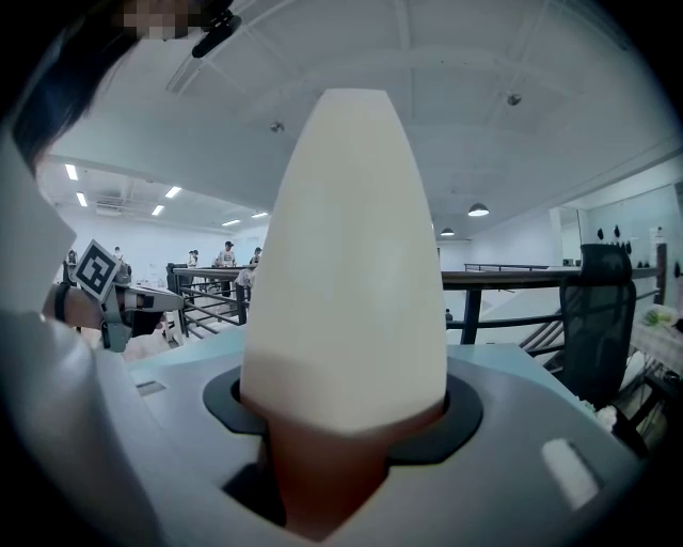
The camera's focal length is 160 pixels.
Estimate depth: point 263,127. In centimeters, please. 210.7 cm.
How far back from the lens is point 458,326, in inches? 23.3 in.
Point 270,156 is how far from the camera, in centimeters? 254.9 cm.
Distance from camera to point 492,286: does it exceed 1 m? No.
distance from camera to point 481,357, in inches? 14.9 in.
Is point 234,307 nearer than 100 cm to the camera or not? No.
